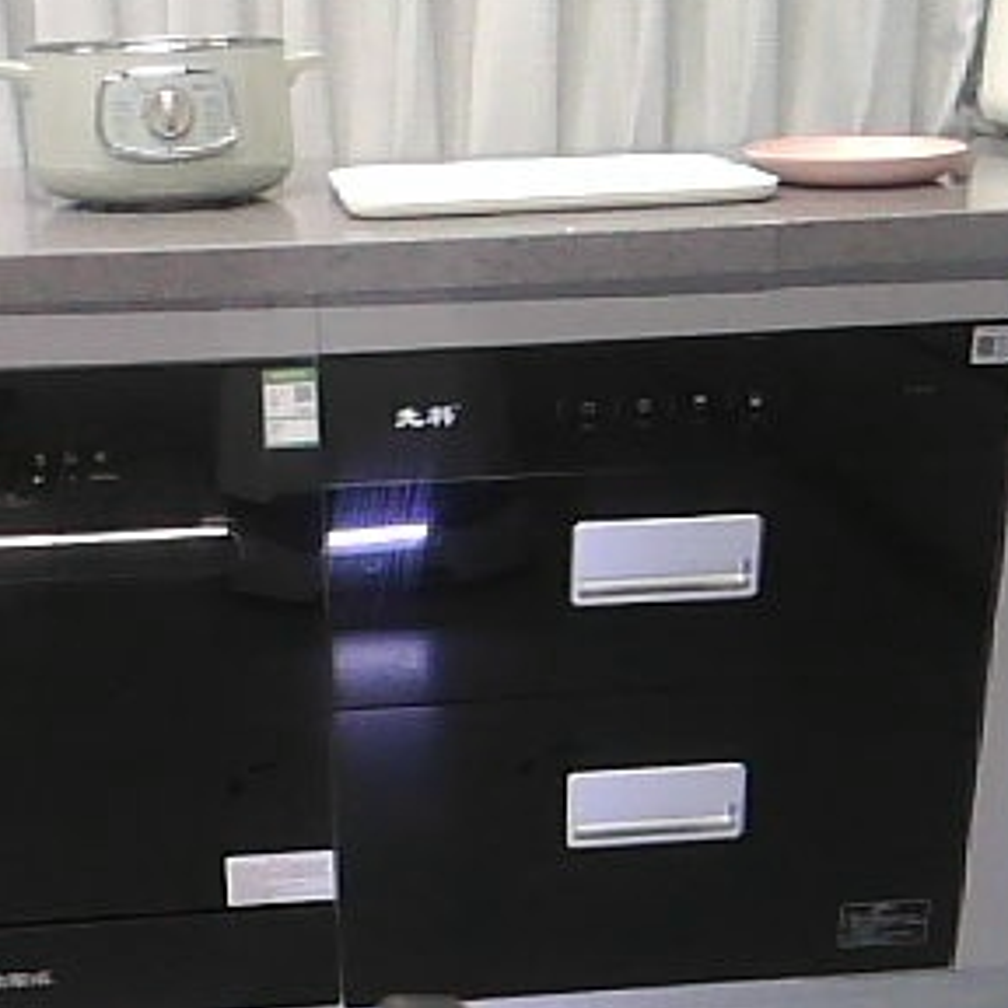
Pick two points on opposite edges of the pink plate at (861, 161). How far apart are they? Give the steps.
Real size ≈ 18.9 cm
Opposite edges: (747, 161), (967, 161)
Apparent size = 967 - 747 = 220 px
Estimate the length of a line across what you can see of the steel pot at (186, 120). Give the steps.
Real size ≈ 23.8 cm
Opposite edges: (25, 127), (287, 117)
Apparent size = √((287 - 25)² + (127 - 117)²) = 262 px
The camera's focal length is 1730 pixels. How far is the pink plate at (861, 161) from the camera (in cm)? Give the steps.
Distance = focal length × real size / apparent size = 1730 × 18.9 / 220 = 148.6 cm
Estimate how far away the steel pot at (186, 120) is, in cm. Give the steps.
Distance = focal length × real size / apparent size = 1730 × 23.8 / 262 = 157.2 cm
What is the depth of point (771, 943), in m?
1.64
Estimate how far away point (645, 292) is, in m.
1.39
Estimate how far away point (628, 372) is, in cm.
141.4
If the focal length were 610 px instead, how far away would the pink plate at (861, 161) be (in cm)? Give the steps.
Distance = focal length × real size / apparent size = 610 × 18.9 / 220 = 52.4 cm
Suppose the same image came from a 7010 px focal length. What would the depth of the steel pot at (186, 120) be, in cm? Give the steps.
Distance = focal length × real size / apparent size = 7010 × 23.8 / 262 = 636.8 cm
